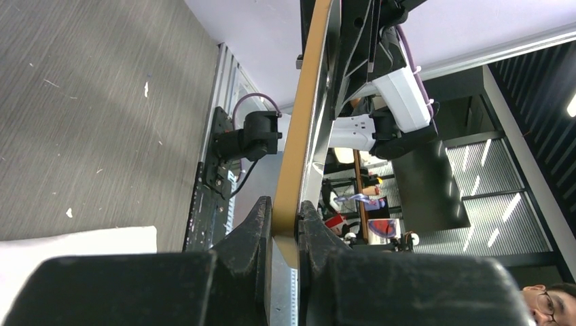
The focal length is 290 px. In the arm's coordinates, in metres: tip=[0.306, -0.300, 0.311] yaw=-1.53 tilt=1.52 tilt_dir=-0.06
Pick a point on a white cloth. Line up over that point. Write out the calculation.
White cloth: pixel (24, 254)
Where the gripper would land: left of the image
Offset right in the image: about 0.021 m
Offset up in the image: about 0.012 m
Image right, in the arm's axes = (cos(yaw), sin(yaw)) = (cos(-1.53), sin(-1.53)) = (0.041, -0.999)
Image up, in the arm's axes = (-sin(yaw), cos(yaw)) = (0.999, 0.041)
Move = offset right * image right + offset up * image up = 0.021 * (0.041, -0.999) + 0.012 * (0.999, 0.041) = (0.013, -0.020) m
New position = tip + move = (0.306, -0.300) + (0.013, -0.020) = (0.319, -0.320) m
Length of the move = sqrt(0.013^2 + (-0.020)^2) = 0.024 m
Lined up before moving (within 0.02 m)? 0.024 >= 0.02, so no
